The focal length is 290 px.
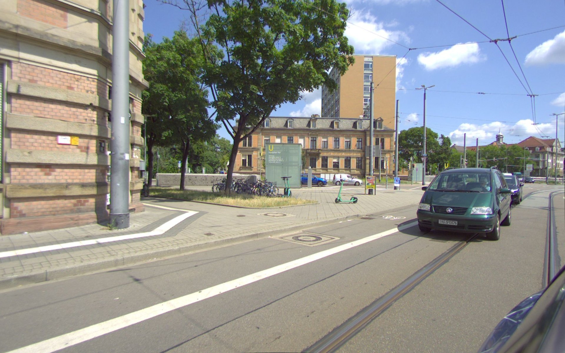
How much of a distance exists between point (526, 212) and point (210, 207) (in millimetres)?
12858

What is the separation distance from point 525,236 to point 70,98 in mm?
11193

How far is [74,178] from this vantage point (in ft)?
22.0

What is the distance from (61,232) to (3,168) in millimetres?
1693

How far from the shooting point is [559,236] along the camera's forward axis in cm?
728

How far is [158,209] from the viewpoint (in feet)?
33.5

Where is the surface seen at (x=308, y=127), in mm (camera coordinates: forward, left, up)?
(64842, -6578, 9714)

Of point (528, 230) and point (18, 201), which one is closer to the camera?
point (18, 201)

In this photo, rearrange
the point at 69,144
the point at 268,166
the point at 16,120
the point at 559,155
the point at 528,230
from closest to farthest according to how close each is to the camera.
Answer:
the point at 16,120
the point at 69,144
the point at 528,230
the point at 268,166
the point at 559,155

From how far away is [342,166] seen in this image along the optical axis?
65255 mm

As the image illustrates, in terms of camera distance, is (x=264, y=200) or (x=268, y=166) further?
(x=268, y=166)

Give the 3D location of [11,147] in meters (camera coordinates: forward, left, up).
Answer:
(5.92, 5.42, 0.50)

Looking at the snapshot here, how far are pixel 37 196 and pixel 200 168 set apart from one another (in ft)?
210

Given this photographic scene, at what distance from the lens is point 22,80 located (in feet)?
19.7

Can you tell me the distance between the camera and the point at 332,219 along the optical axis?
9.41m

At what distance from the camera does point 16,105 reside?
234 inches

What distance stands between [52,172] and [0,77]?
2.05m

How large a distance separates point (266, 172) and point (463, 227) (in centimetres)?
2186

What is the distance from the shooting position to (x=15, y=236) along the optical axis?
5634 mm

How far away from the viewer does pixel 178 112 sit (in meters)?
19.6

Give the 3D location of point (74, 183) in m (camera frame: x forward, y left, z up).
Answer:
(6.69, 4.69, -0.22)

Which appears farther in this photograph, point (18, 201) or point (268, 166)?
point (268, 166)

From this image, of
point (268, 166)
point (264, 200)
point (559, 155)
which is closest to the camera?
point (264, 200)
